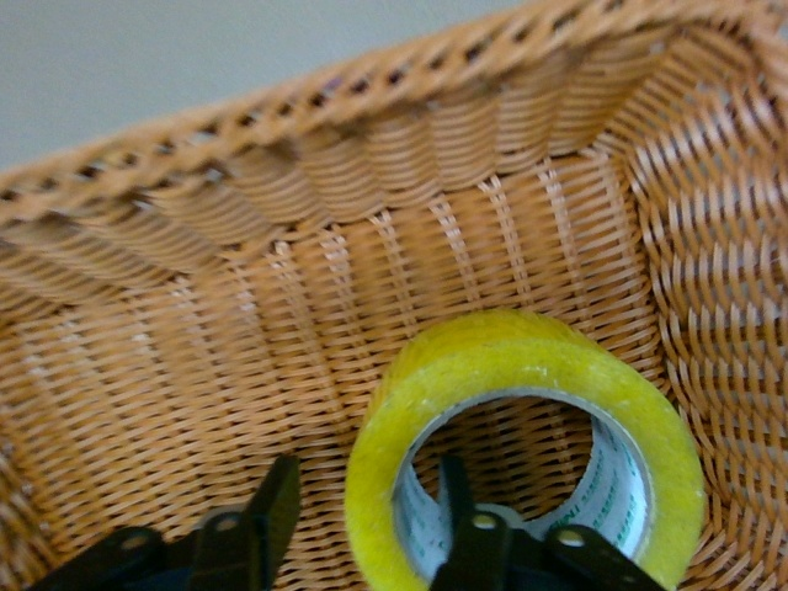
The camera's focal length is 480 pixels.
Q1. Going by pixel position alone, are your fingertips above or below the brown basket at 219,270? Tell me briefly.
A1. The fingertips appear below the brown basket at 219,270 in the image.

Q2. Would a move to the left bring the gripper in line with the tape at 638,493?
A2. no

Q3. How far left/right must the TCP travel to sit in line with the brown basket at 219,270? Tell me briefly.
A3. For the brown basket at 219,270: 6.0 cm to the left.

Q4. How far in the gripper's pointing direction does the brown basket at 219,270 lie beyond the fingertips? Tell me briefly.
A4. 3.0 cm.

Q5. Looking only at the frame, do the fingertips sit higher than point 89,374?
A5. No.

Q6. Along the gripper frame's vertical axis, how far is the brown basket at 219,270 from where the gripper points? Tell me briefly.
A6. Estimate: 7.2 cm up.

